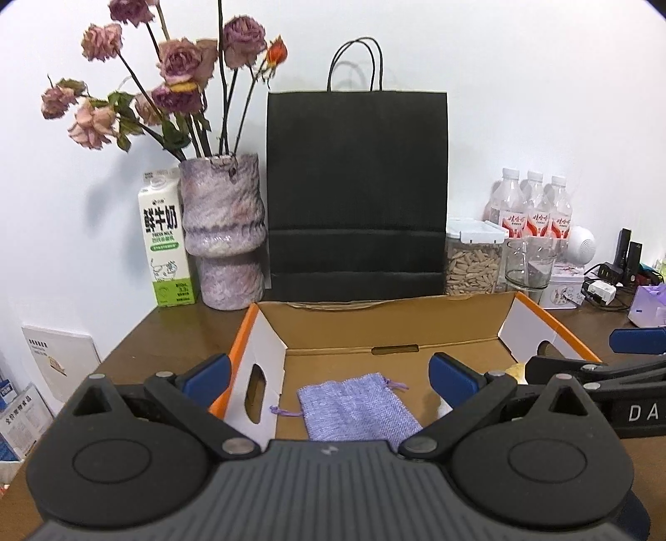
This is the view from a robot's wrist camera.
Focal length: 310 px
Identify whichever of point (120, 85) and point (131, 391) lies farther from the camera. point (120, 85)
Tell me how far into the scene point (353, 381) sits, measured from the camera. approximately 307 millimetres
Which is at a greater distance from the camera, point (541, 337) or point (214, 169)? point (214, 169)
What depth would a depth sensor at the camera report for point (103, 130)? approximately 293 millimetres
